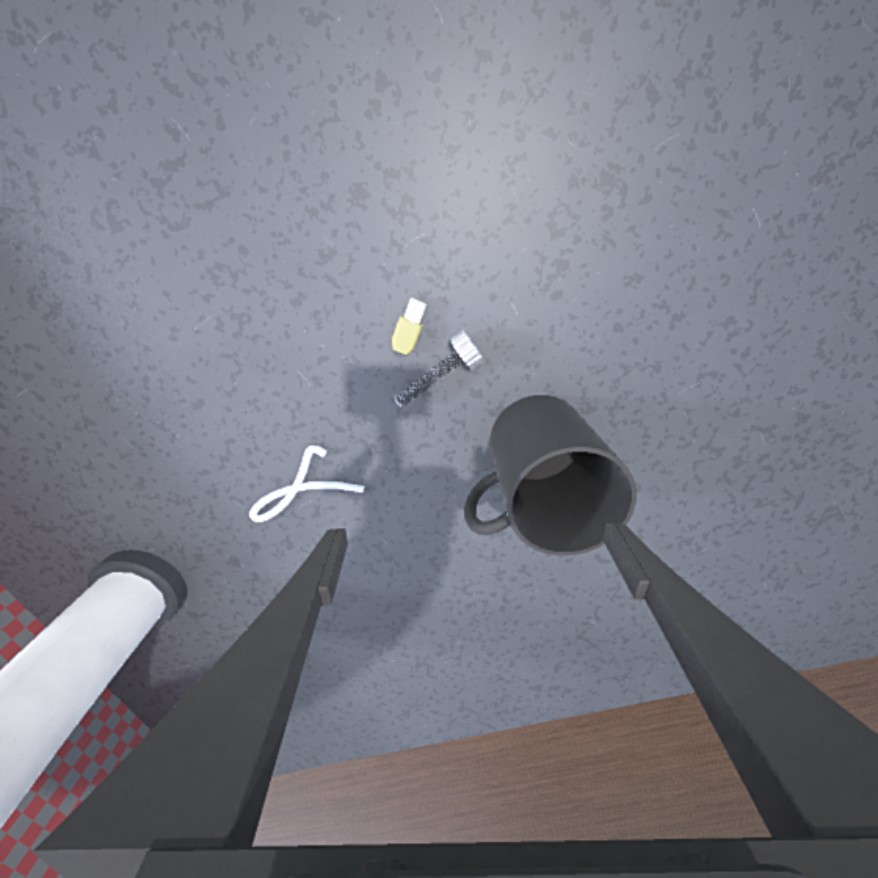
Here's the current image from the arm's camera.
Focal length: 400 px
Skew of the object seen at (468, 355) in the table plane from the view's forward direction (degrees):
51
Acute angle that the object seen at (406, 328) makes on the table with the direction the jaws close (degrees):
67
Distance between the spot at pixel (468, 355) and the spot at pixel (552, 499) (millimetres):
138
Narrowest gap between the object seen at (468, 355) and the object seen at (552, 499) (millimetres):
48
